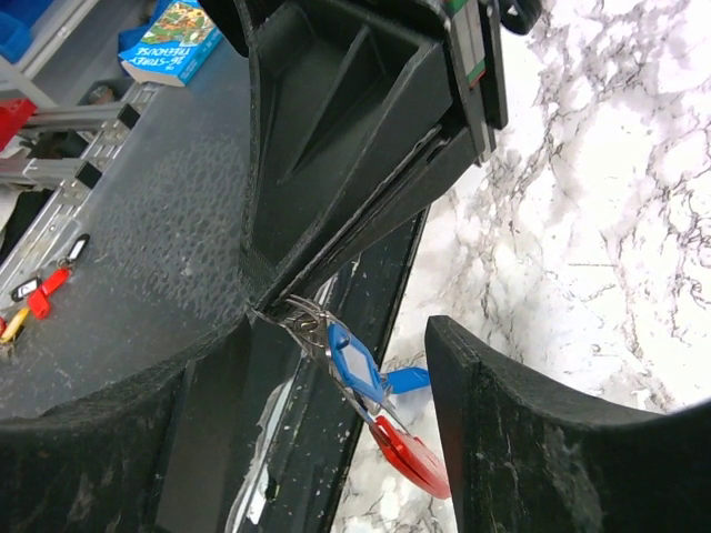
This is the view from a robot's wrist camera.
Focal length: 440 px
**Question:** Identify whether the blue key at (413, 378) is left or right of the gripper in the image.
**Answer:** right

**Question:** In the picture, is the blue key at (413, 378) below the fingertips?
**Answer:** yes

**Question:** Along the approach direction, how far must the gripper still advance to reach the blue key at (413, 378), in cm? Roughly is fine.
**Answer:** ~6 centimeters

